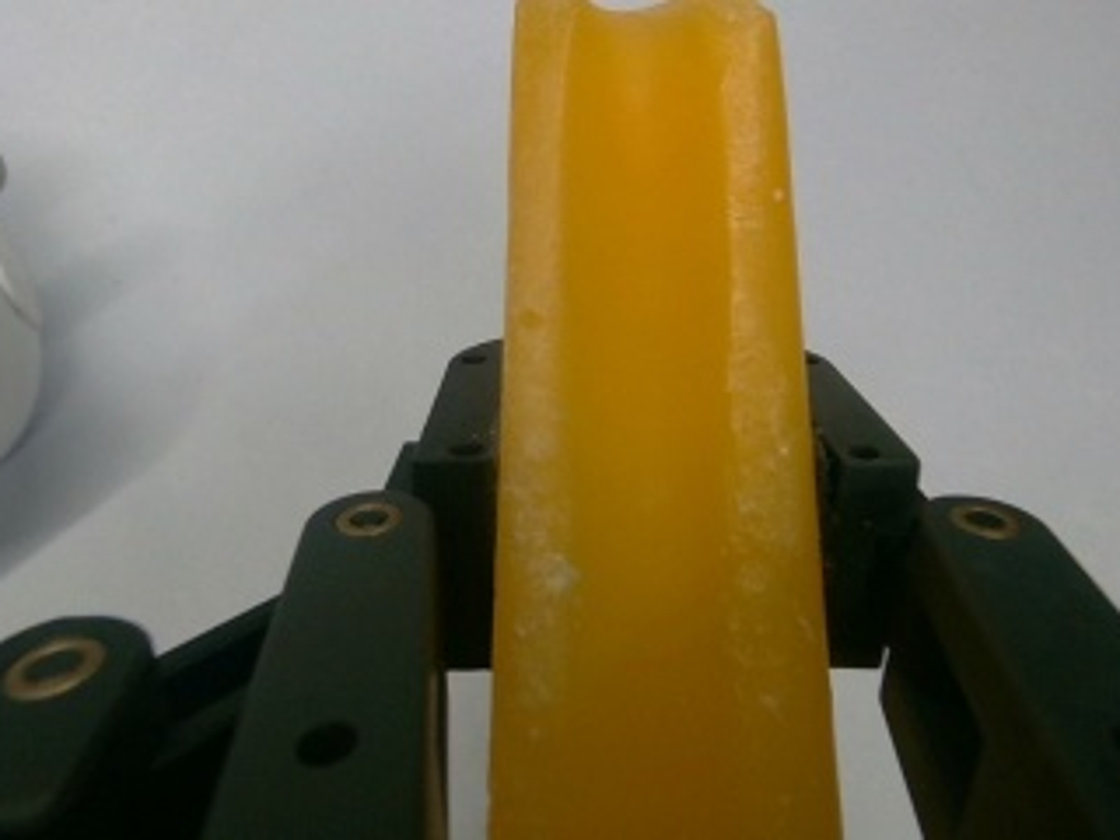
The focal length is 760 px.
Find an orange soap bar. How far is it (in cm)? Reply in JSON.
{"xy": [659, 659], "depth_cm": 6.9}
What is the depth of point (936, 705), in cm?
7.4
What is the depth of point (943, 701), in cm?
7.3
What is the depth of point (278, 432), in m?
0.209
